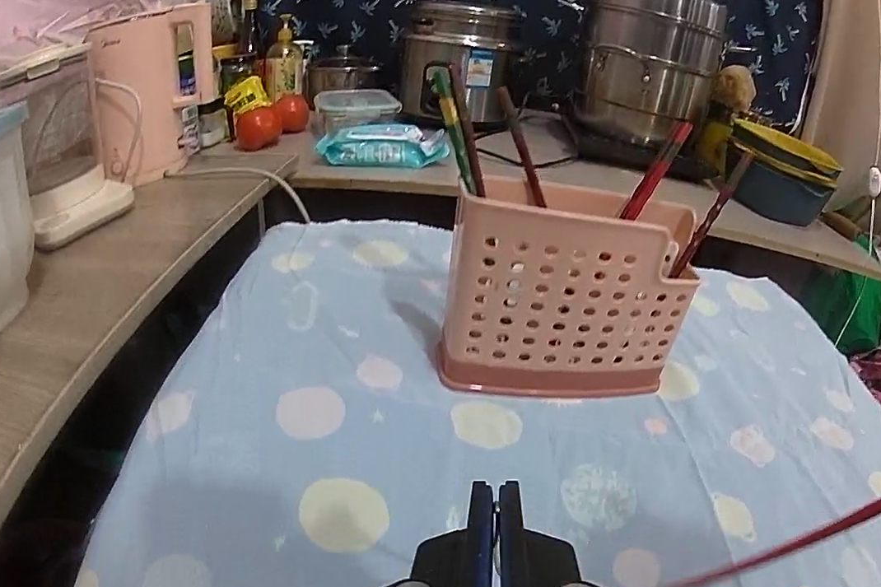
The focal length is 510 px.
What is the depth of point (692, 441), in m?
0.367
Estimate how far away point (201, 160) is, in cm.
61.9
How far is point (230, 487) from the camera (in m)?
0.274
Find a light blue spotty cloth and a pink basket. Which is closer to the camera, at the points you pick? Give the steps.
Light blue spotty cloth: at (305, 447), depth ~ 30.9 cm
Pink basket: at (561, 302), depth ~ 34.1 cm
Compare the depths: 30.9 < 34.1
Closer to the camera: light blue spotty cloth
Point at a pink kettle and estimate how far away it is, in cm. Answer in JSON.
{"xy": [131, 53], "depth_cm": 42.6}
